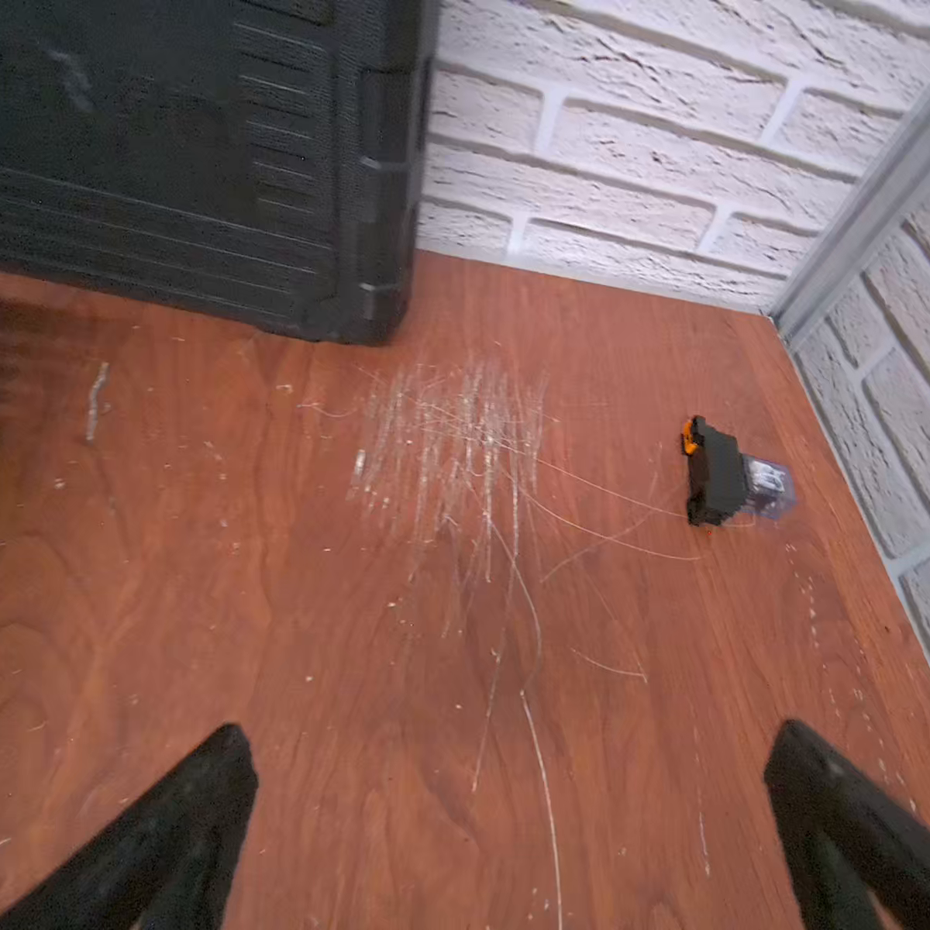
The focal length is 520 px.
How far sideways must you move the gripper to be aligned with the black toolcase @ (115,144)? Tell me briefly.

0.189 metres left, more or less.

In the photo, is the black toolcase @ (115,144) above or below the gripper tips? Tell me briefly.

The black toolcase @ (115,144) appears above the gripper tips in the photo.

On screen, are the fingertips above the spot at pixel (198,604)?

No.

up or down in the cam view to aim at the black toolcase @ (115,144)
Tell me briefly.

I'd say up.

